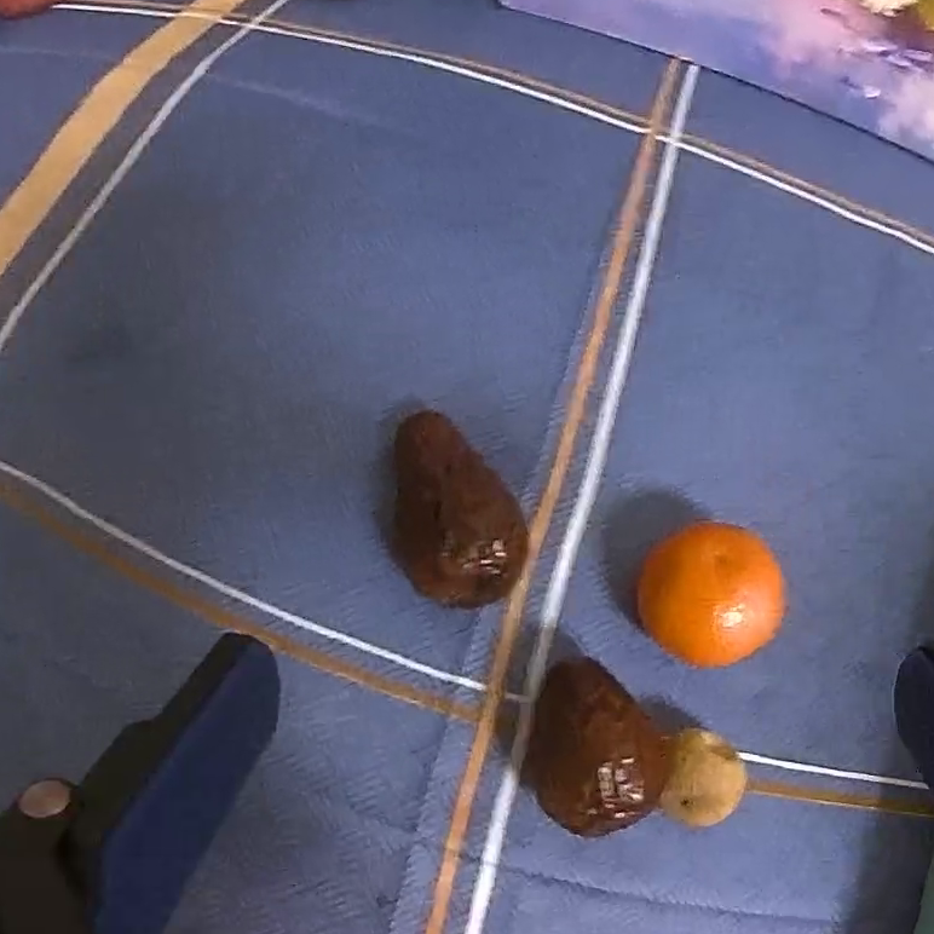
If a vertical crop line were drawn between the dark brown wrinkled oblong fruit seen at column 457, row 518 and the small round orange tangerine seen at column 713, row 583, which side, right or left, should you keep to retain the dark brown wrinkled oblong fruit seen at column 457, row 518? Left
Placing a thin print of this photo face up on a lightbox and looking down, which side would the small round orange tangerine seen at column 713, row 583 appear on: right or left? Right
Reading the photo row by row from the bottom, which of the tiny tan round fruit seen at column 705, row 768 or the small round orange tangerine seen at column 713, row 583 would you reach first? The tiny tan round fruit
